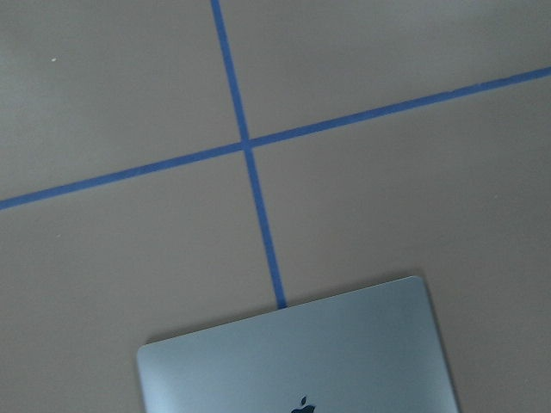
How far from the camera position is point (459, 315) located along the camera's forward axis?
42.5cm

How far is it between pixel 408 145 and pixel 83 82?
0.377 m

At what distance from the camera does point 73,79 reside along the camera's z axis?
45.9 centimetres

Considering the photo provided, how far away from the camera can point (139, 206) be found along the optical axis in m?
0.443

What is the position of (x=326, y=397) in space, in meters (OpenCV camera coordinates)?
(0.053, 0.195, 0.410)

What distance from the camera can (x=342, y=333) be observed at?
0.417 meters

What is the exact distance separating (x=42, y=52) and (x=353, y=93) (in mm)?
363

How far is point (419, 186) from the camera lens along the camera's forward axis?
0.441m

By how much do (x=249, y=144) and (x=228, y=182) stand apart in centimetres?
4.9

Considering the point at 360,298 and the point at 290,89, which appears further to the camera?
the point at 290,89

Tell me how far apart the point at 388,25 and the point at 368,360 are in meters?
0.374

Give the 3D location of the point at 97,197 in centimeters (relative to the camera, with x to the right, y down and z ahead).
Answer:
(-19.8, -1.2, 44.5)

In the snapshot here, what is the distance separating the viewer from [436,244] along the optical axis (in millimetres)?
434

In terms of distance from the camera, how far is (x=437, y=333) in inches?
16.36

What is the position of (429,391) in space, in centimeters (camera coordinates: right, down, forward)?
(15.7, 18.8, 40.9)

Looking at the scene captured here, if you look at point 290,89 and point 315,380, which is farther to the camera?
point 290,89

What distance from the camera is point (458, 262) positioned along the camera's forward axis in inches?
16.98

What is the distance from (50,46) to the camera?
46.3 centimetres

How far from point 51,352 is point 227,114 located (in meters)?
0.321

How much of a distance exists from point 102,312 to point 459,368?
0.385m
